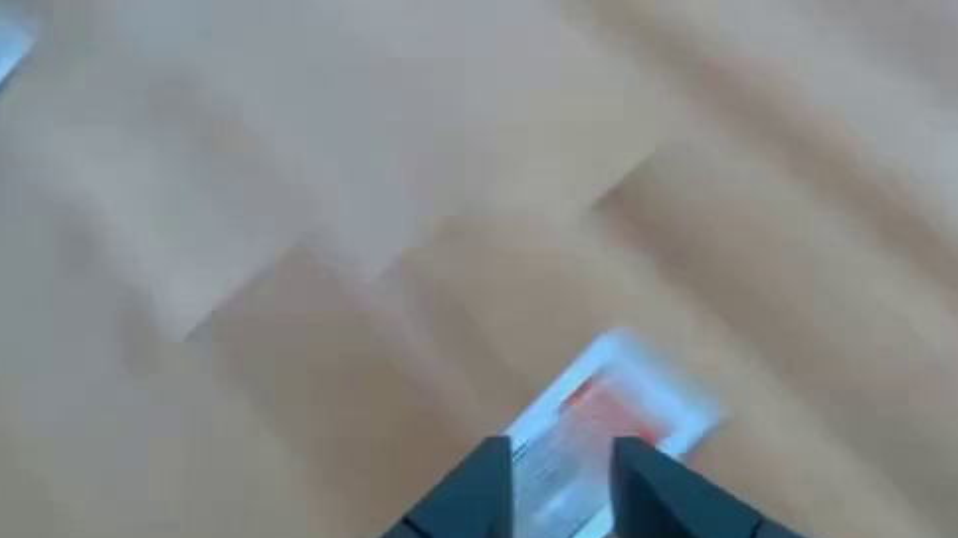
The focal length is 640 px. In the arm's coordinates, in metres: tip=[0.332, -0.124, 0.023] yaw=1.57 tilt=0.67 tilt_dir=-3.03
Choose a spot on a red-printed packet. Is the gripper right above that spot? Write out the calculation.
Red-printed packet: at (586, 448)
Spot straight below the gripper: (566, 485)
Error right in the image: about 0.005 m
Error up in the image: about 0.009 m
Image right, in the arm's axes = (cos(yaw), sin(yaw)) = (cos(1.57), sin(1.57)) = (0.001, 1.000)
Image up, in the arm's axes = (-sin(yaw), cos(yaw)) = (-1.000, 0.001)
Move = error right * image right + error up * image up = 0.005 * (0.001, 1.000) + 0.009 * (-1.000, 0.001) = (-0.009, 0.005) m
Goal = tip + move = (0.332, -0.124) + (-0.009, 0.005) = (0.323, -0.119) m
Length of the move = sqrt((-0.009)^2 + 0.005^2) = 0.010 m
Lined up (within 0.02 m)? 0.010 < 0.02, so yes
